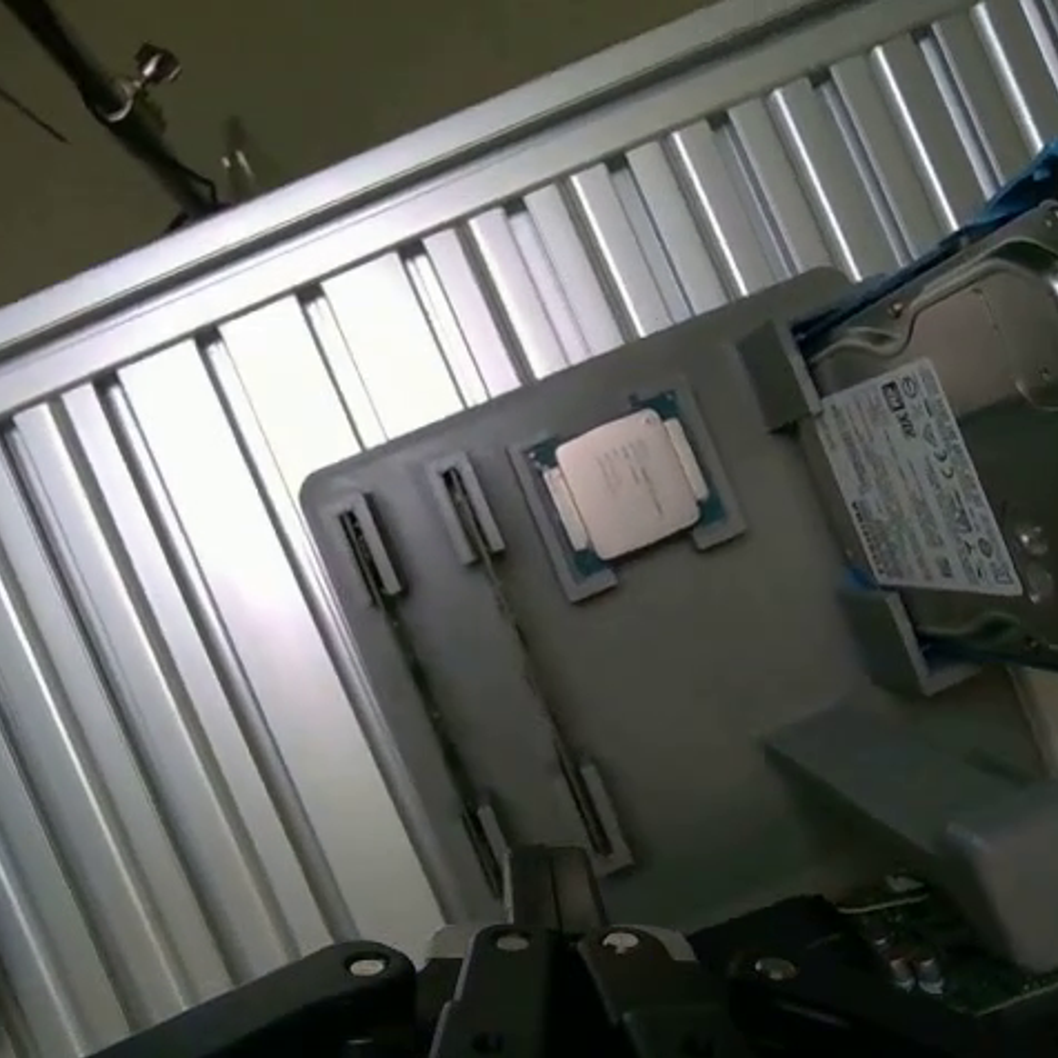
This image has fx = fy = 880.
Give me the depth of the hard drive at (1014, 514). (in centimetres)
19.9

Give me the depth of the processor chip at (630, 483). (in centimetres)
29.1

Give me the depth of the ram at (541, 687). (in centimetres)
30.2

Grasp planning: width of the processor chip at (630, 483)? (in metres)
0.044

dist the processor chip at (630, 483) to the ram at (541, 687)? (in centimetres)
7.6

